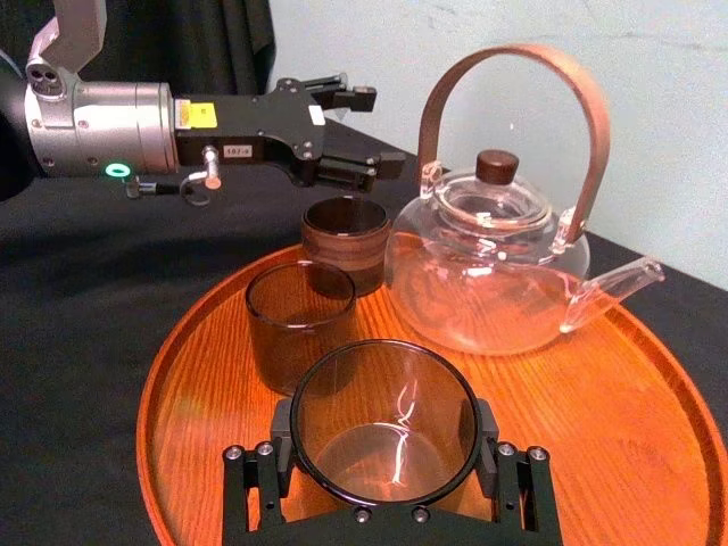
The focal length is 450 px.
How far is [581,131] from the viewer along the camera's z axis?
1.483ft

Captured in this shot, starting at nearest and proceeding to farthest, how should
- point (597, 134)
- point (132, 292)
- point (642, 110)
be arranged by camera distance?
point (597, 134) → point (132, 292) → point (642, 110)

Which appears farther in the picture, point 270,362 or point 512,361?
point 512,361

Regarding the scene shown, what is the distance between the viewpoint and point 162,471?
0.760 ft

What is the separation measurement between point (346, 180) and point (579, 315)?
0.17 meters

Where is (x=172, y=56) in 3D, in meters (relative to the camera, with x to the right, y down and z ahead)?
(-0.384, -0.443, 0.878)

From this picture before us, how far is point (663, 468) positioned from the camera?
0.785ft

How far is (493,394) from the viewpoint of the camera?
0.28 m

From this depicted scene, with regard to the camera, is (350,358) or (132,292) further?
(132,292)

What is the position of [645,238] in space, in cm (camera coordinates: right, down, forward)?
(27.4, -4.1, 43.7)

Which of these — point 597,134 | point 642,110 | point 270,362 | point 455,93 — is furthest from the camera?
point 455,93

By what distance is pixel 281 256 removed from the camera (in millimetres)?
395

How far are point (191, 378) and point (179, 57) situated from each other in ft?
2.67

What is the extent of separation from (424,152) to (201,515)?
0.27m

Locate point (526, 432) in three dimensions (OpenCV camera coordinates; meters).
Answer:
(0.092, 0.088, 0.258)

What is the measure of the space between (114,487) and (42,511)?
3.2 cm

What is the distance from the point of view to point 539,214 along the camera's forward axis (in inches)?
11.19

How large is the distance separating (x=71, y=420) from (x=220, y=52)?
2.571ft

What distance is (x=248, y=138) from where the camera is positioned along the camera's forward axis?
0.29 meters

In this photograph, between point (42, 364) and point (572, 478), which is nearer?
point (572, 478)

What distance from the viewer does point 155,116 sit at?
0.873 ft

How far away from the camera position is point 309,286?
1.005ft

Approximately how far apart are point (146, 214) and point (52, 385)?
0.796 ft
